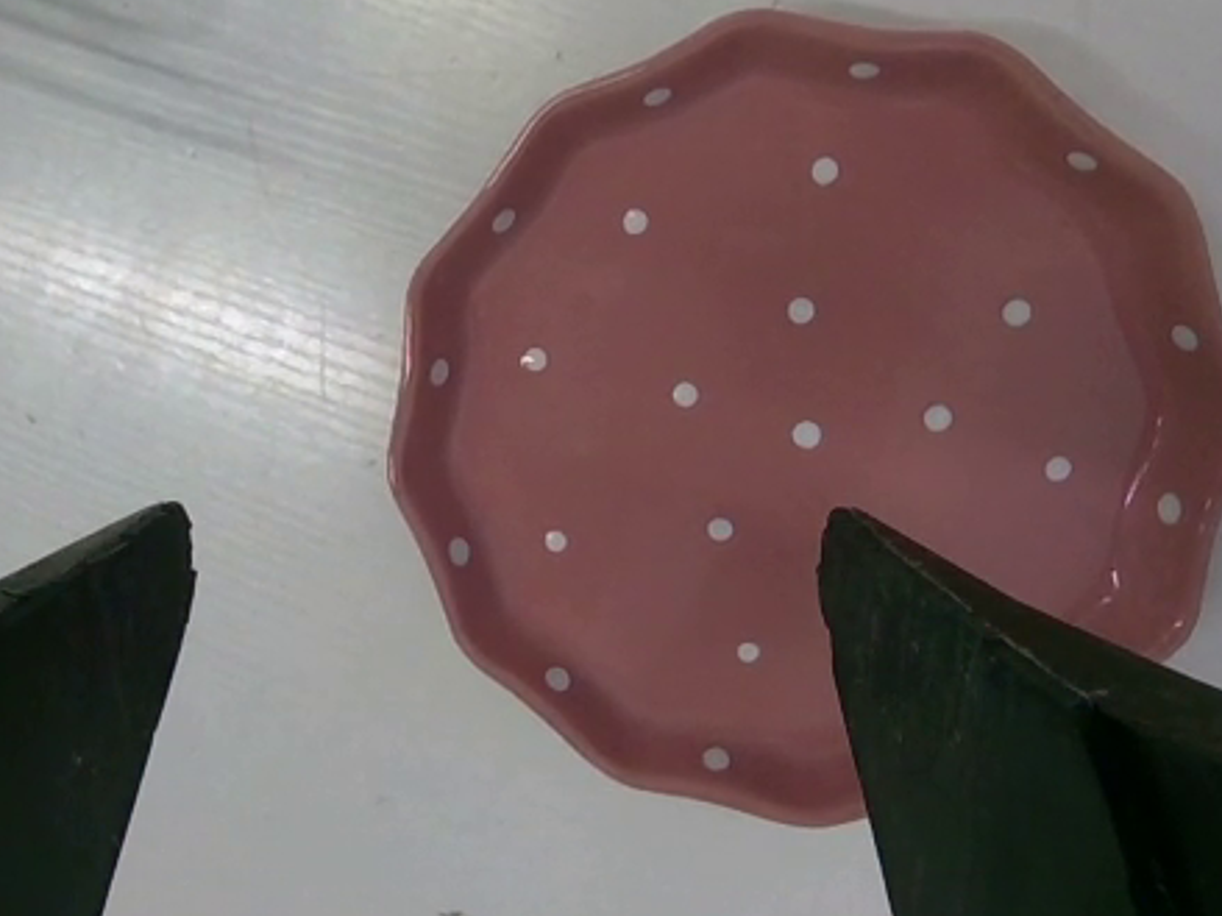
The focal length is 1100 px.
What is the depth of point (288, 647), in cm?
32.2
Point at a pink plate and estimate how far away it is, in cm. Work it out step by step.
Pixel: (800, 268)
Edges: (441, 594), (1190, 207)
Apparent span = √((1190 - 441)² + (594 - 207)²) = 843 px
Real span ≈ 19.6 cm
Distance from the camera = focal length · real span / apparent span = 1100 · 19.6 / 843 = 25.6 cm
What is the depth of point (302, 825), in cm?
33.5
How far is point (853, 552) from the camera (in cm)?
13.4
